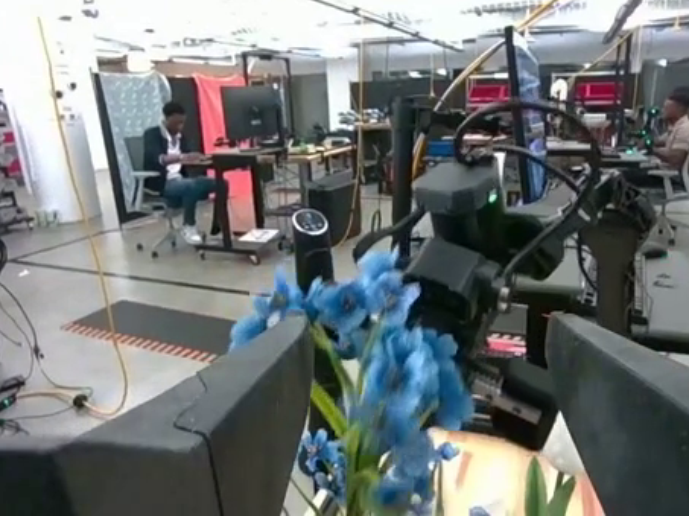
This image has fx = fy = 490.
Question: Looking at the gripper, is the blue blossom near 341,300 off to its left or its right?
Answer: It's left for the blue blossom near 341,300.

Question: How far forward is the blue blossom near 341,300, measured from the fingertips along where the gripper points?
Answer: 0.123 m forward.

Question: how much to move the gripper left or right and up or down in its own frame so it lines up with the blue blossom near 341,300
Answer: Shift 0.033 m left and 0.052 m down.

